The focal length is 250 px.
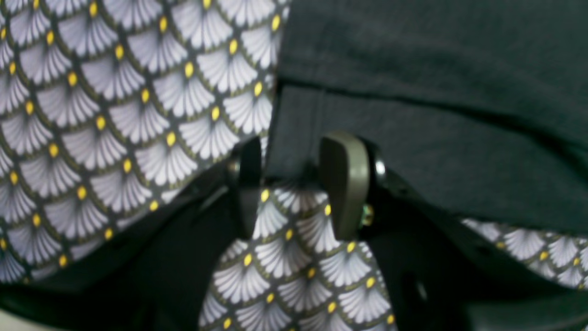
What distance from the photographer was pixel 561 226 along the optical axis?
6.42 inches

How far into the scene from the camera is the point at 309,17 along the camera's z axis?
0.144 metres

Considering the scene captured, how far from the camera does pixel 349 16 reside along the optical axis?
0.480ft

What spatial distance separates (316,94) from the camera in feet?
0.483

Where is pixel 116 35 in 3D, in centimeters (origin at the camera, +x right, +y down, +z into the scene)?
(-10.0, -7.3, 13.5)

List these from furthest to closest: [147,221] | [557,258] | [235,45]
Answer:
[557,258] > [235,45] > [147,221]

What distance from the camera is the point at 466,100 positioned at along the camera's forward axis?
154 millimetres

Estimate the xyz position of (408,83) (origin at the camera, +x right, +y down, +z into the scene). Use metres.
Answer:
(0.067, -0.051, 0.151)

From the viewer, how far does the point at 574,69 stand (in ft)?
0.525

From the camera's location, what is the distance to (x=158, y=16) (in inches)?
5.39

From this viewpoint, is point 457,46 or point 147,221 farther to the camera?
point 457,46

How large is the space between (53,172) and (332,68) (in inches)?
6.53

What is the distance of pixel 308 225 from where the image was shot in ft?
0.492

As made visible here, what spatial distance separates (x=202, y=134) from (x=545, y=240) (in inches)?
9.03

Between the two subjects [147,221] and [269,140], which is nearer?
[147,221]

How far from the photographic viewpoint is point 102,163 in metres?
0.136

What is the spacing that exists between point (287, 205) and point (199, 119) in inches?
2.78

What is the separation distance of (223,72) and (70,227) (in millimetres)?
121

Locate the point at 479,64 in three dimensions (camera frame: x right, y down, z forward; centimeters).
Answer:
(11.3, -6.5, 15.4)

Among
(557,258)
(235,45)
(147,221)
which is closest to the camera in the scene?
(147,221)

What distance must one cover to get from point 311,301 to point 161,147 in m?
0.126

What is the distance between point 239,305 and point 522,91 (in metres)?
0.221
